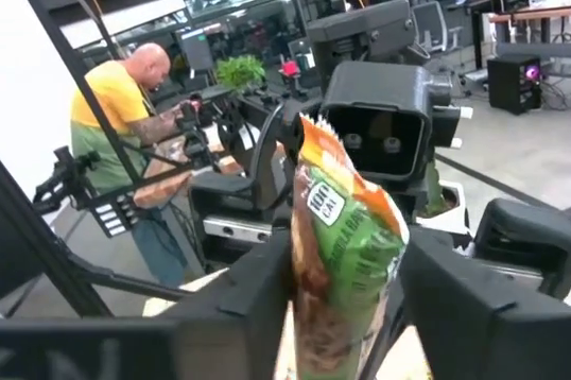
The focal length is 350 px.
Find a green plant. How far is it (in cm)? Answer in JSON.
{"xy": [241, 72], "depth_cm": 166.2}
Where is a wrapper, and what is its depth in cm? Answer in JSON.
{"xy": [349, 229], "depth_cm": 7.7}
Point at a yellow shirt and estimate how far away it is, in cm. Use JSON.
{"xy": [111, 83], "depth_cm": 177.0}
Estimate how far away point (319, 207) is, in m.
0.08
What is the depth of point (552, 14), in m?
2.79
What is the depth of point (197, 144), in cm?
148.6
